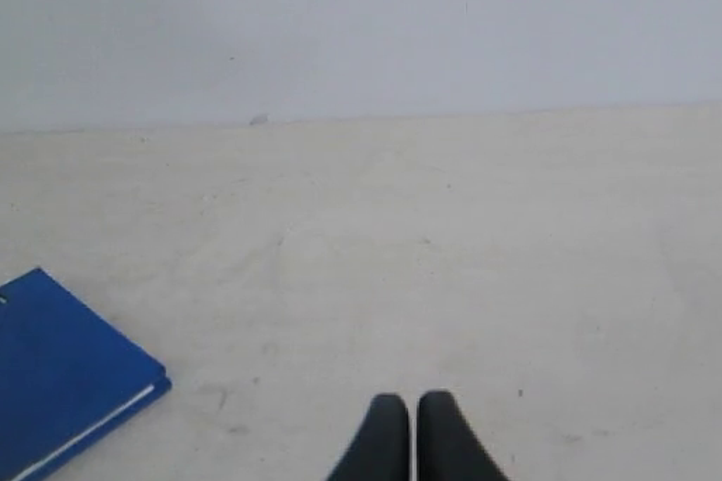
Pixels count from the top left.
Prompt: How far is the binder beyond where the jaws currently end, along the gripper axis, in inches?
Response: 10.1 in

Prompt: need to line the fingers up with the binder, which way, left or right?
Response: left

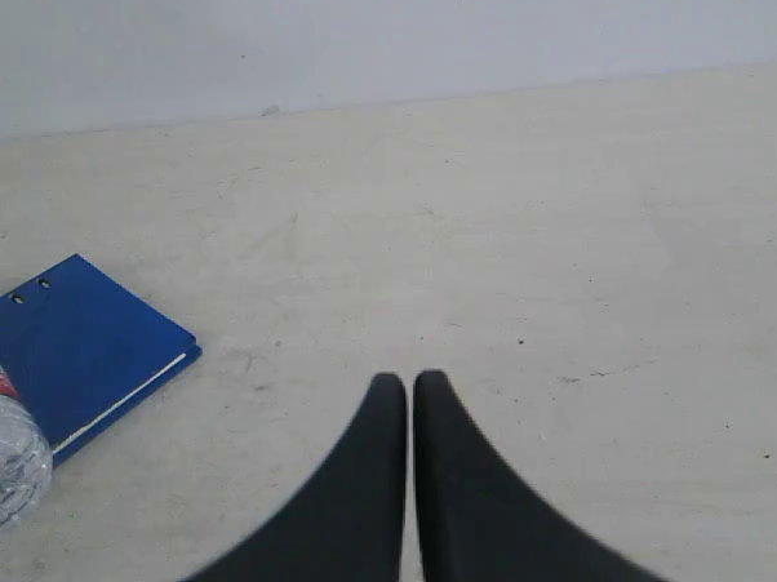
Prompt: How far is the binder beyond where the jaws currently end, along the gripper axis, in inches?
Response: 10.0 in

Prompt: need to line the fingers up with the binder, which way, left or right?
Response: left

